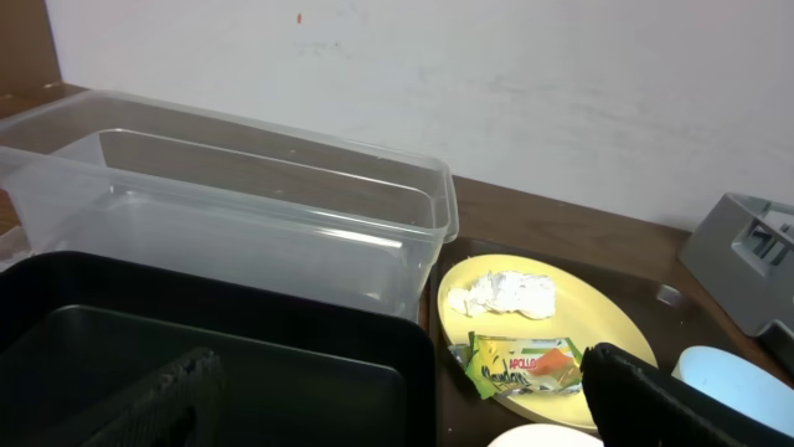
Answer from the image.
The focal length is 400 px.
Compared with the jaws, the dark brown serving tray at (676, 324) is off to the right.
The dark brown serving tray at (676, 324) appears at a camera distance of 40.9 cm.
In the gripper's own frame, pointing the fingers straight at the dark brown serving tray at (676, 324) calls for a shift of 28.4 cm right and 20.0 cm down.
